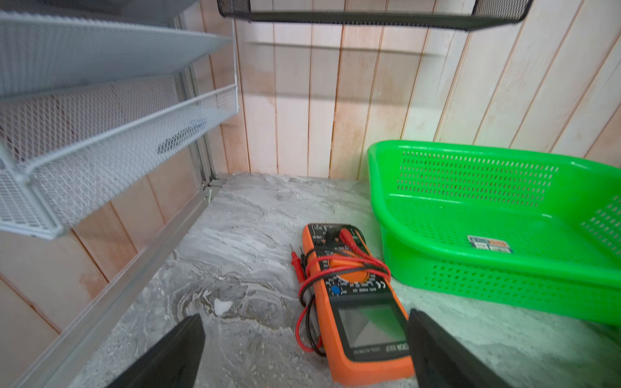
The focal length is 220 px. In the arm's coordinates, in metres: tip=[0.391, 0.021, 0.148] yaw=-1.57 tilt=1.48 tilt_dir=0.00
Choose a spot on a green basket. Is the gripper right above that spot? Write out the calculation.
Green basket: at (451, 193)
Going straight down, the gripper lands: below the image
Gap right in the image ≈ 0.269 m
Gap up in the image ≈ 0.288 m
Image right, in the arm's axes = (cos(yaw), sin(yaw)) = (cos(-1.57), sin(-1.57)) = (0.001, -1.000)
Image up, in the arm's axes = (-sin(yaw), cos(yaw)) = (1.000, 0.001)
Move = gap right × image right + gap up × image up = 0.269 × (0.001, -1.000) + 0.288 × (1.000, 0.001) = (0.288, -0.269) m
New position = tip + move = (0.391, 0.021) + (0.288, -0.269) = (0.679, -0.248) m
Length of the move = √(0.288² + (-0.269)²) = 0.394 m
Lined up (within 0.02 m)? 0.394 ≥ 0.02, so no
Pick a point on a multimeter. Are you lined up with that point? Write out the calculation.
Multimeter: at (361, 313)
Going straight down, the gripper lands: below the image
Gap right in the image ≈ 0.051 m
Gap up in the image ≈ 0.060 m
Image right, in the arm's axes = (cos(yaw), sin(yaw)) = (cos(-1.57), sin(-1.57)) = (0.001, -1.000)
Image up, in the arm's axes = (-sin(yaw), cos(yaw)) = (1.000, 0.001)
Move = gap right × image right + gap up × image up = 0.051 × (0.001, -1.000) + 0.060 × (1.000, 0.001) = (0.060, -0.051) m
New position = tip + move = (0.391, 0.021) + (0.060, -0.051) = (0.451, -0.030) m
Length of the move = √(0.060² + (-0.051)²) = 0.079 m
Lined up (within 0.02 m)? 0.079 ≥ 0.02, so no
